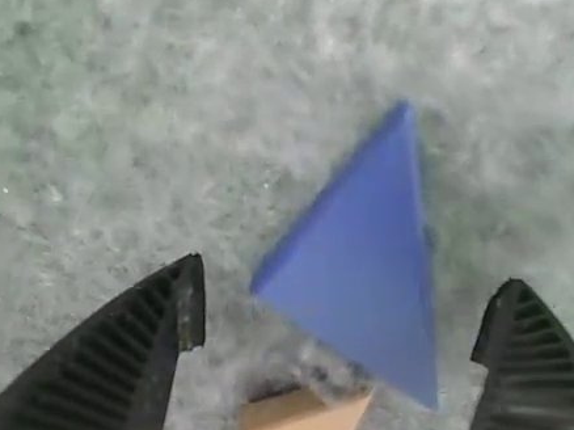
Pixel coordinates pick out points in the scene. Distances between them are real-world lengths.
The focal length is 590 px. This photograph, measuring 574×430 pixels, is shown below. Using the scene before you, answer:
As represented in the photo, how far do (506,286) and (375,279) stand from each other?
2.5cm

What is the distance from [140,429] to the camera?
0.298 ft

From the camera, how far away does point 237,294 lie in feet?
0.44

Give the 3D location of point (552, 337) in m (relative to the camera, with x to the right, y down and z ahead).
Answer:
(0.044, 0.020, 0.103)

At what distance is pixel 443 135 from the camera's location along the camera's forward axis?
0.12 meters

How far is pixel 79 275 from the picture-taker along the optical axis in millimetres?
134

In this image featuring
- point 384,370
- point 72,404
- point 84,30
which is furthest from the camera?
point 384,370

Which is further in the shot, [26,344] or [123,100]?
[26,344]

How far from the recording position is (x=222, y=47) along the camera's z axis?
11.0 cm

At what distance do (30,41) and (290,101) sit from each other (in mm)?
52

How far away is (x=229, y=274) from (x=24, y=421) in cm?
5.9

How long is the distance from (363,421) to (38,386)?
88 millimetres

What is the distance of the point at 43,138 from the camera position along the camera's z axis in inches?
4.69

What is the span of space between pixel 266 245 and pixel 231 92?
3.5cm

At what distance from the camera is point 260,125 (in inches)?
4.60

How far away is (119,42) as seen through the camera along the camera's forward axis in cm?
11.0

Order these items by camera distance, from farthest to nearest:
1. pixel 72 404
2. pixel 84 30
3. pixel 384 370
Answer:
pixel 384 370
pixel 84 30
pixel 72 404

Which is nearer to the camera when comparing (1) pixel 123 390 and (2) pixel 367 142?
(1) pixel 123 390

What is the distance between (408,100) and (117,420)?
0.247 ft

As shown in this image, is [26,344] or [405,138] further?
[26,344]

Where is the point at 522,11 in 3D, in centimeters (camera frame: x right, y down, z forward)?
(4.1, -3.6, 10.6)

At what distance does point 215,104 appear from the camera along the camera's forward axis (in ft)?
0.38

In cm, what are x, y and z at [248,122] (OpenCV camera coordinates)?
(-0.8, -1.8, 11.7)
